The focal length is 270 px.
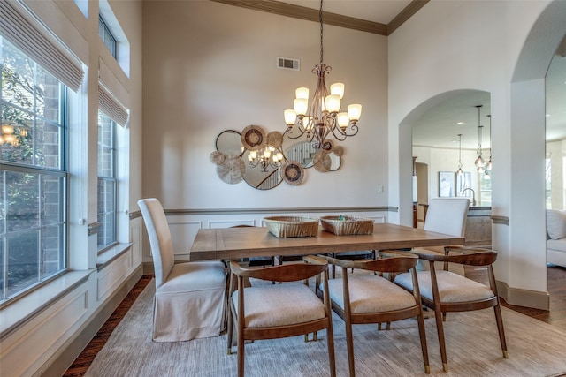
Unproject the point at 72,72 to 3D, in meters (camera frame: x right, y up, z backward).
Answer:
(-1.39, 0.77, -1.79)

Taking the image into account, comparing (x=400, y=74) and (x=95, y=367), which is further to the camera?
(x=400, y=74)

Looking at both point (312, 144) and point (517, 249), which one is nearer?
point (517, 249)

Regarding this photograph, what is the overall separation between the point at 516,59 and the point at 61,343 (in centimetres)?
428

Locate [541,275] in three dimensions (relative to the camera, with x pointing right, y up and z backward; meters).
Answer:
(2.48, -0.83, -2.61)

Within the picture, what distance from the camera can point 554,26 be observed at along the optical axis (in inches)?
93.7

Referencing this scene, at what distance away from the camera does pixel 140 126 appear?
3500 millimetres

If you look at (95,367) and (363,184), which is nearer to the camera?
(95,367)

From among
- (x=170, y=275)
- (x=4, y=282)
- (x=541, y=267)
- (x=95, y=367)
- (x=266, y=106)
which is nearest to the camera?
(x=4, y=282)

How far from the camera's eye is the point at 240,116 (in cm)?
389

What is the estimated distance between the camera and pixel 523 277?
267cm

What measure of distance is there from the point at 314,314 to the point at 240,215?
8.18 ft

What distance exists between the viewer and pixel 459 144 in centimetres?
949

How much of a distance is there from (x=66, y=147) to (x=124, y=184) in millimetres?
1090

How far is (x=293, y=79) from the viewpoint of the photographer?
13.4 feet

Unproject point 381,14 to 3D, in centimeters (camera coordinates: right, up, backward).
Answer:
(153, 271, -423)

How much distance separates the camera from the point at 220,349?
1.92 m

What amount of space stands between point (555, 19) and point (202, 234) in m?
3.55

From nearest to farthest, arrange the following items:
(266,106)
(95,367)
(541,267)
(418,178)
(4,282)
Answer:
1. (4,282)
2. (95,367)
3. (541,267)
4. (266,106)
5. (418,178)

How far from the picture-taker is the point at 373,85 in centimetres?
444

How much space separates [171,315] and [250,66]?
132 inches

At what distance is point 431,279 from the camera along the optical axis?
1.78 meters

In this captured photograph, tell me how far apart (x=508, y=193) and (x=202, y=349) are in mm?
3123
